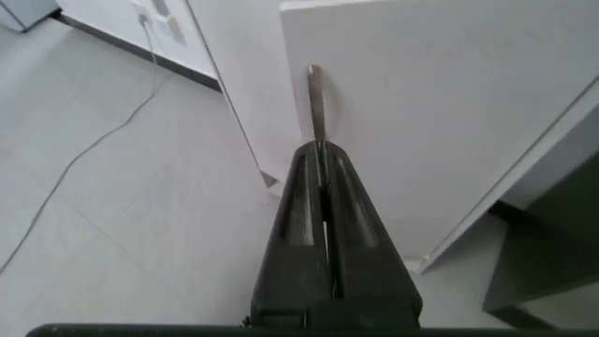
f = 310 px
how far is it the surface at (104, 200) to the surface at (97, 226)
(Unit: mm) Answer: 105 mm
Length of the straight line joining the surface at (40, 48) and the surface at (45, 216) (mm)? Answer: 1164 mm
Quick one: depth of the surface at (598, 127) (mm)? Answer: 636 mm
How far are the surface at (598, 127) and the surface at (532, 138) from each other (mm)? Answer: 450 mm
